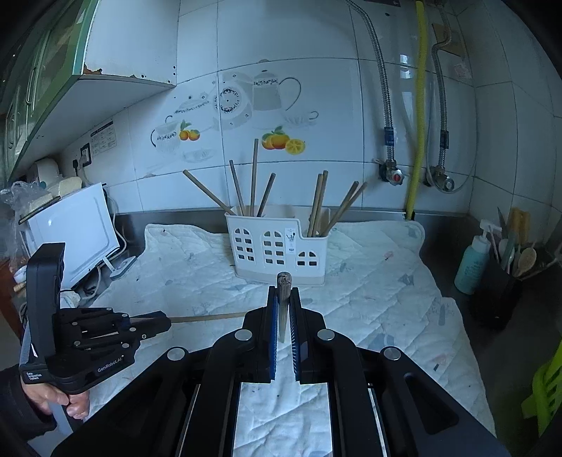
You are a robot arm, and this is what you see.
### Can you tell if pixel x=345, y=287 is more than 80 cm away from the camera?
No

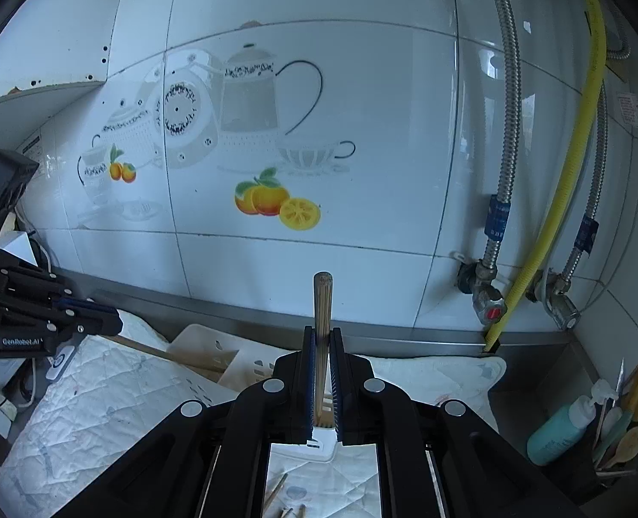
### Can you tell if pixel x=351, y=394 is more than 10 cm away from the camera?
No

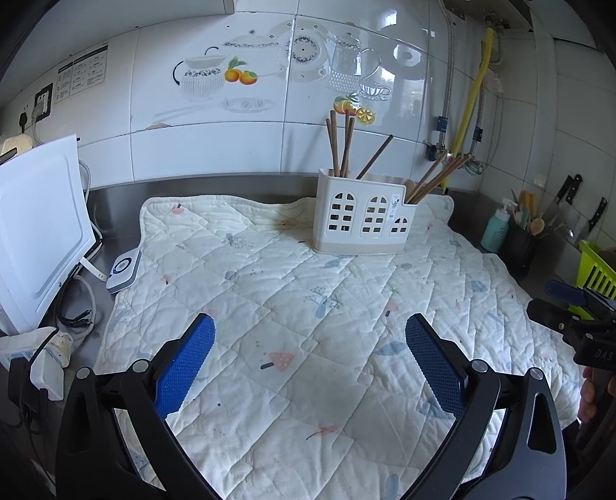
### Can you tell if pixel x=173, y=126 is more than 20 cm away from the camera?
Yes

